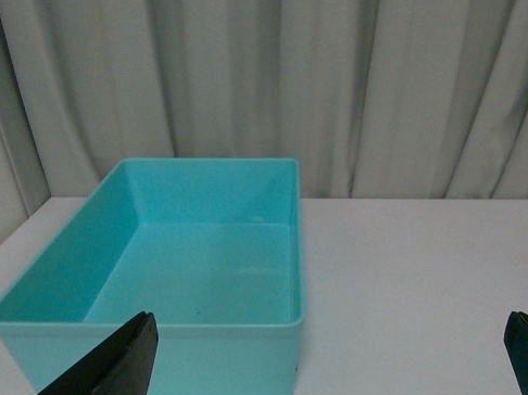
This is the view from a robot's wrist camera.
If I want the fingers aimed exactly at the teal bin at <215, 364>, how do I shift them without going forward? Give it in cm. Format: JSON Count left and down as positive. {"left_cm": 6.2, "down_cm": 18.8}
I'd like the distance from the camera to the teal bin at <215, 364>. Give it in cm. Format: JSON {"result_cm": 33.1}
